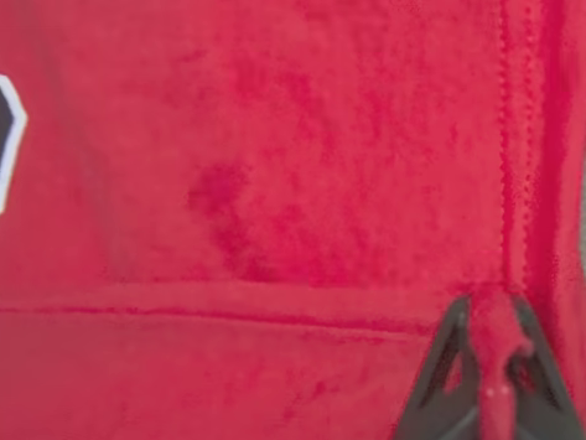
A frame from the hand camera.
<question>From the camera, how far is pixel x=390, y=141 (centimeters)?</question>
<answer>11.7 centimeters.</answer>
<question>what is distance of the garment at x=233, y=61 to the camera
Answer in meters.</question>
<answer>0.138 meters.</answer>
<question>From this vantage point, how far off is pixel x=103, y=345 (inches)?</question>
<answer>5.3 inches.</answer>
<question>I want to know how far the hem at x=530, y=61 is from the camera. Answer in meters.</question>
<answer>0.107 meters.</answer>
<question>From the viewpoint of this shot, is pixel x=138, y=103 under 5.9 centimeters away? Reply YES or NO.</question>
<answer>NO.</answer>
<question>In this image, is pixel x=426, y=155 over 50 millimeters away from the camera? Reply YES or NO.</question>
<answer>YES.</answer>
